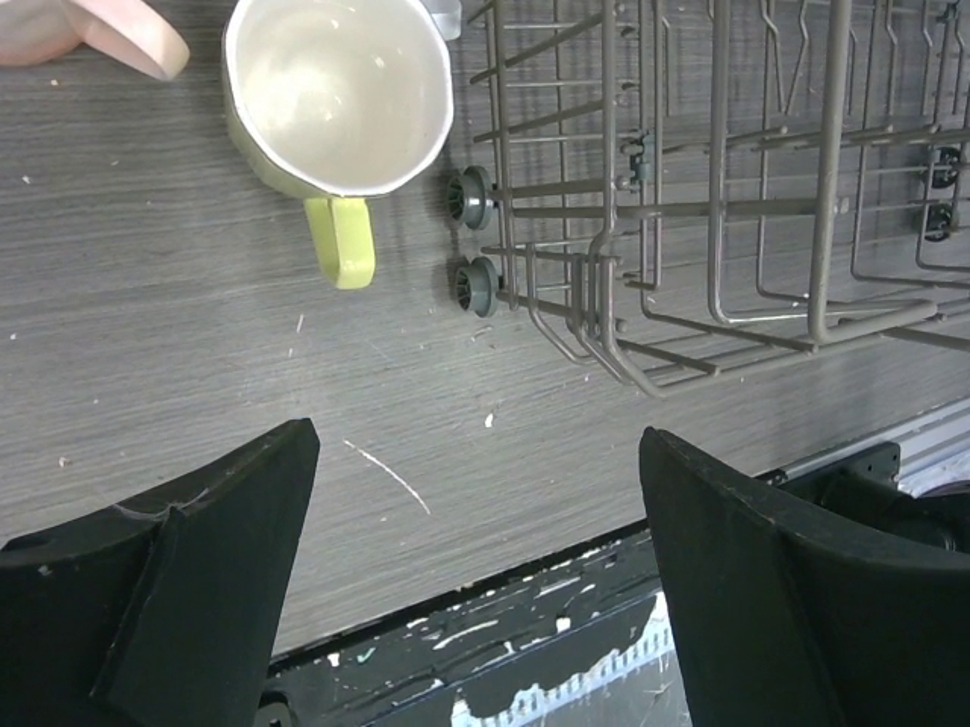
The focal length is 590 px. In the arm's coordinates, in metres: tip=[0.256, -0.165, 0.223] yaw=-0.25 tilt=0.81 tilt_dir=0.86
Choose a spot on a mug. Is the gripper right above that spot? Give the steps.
Mug: pixel (338, 84)
Spot straight below the gripper: (321, 336)
Offset right in the picture ≈ 0.007 m
Offset up in the picture ≈ 0.129 m
Picture right, in the arm's axes = (cos(yaw), sin(yaw)) = (cos(-0.25), sin(-0.25)) = (0.969, -0.247)
Picture up, in the arm's axes = (-sin(yaw), cos(yaw)) = (0.247, 0.969)
Move = offset right · picture right + offset up · picture up = 0.007 · (0.969, -0.247) + 0.129 · (0.247, 0.969) = (0.039, 0.123) m
Target = tip + move = (0.256, -0.165) + (0.039, 0.123) = (0.295, -0.042) m
Length of the move = √(0.039² + 0.123²) = 0.129 m
Lined up (within 0.02 m)? 0.129 ≥ 0.02, so no
